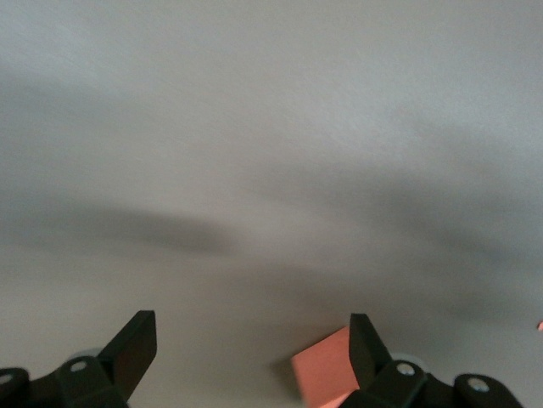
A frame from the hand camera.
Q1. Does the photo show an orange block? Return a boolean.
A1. true

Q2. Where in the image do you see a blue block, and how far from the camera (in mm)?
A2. I can't answer that: there isn't a blue block in the photo.

